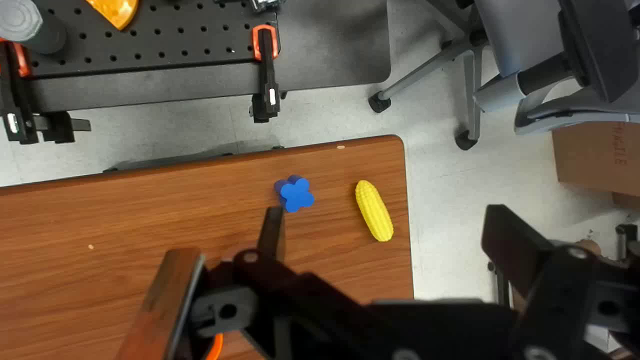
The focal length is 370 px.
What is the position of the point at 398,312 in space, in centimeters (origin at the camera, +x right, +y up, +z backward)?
(1.9, -3.3, -9.1)

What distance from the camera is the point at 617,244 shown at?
1554 millimetres

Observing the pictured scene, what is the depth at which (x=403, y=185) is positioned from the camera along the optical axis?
512mm

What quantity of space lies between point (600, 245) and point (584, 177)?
41.7 centimetres

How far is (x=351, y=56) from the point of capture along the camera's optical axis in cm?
48.0

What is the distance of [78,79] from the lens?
1.321 ft

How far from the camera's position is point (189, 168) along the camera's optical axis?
43.8 cm

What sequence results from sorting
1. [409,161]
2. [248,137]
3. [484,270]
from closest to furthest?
[248,137] → [409,161] → [484,270]

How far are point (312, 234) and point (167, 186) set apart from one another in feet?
0.62

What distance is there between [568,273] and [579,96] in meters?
0.82

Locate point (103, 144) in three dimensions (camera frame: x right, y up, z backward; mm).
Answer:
(-622, 106, -1050)

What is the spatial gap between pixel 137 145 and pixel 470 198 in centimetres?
113.3

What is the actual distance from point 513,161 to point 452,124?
0.30 meters

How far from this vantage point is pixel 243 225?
46.0 cm

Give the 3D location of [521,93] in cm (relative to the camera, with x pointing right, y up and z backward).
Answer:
(39.8, 17.5, -72.9)

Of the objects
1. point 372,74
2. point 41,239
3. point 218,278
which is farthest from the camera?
point 372,74

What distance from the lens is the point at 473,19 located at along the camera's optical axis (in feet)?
3.61

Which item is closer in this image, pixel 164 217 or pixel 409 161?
pixel 164 217

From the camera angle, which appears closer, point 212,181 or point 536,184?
point 212,181

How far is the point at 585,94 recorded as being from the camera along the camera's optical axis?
0.73 meters

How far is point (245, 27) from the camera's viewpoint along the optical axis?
43.2 cm

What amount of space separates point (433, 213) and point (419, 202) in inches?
2.83
